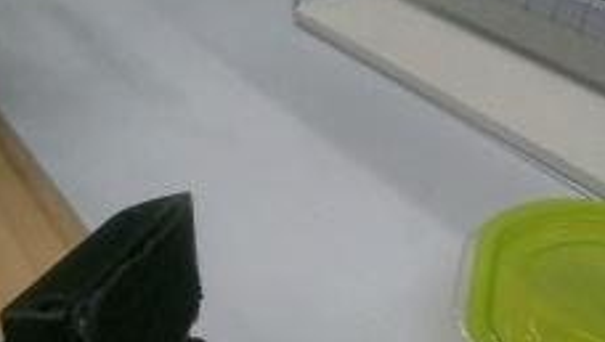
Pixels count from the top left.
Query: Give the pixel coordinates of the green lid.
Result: (587, 327)
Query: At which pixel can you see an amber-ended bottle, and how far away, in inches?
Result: Can't see any amber-ended bottle.
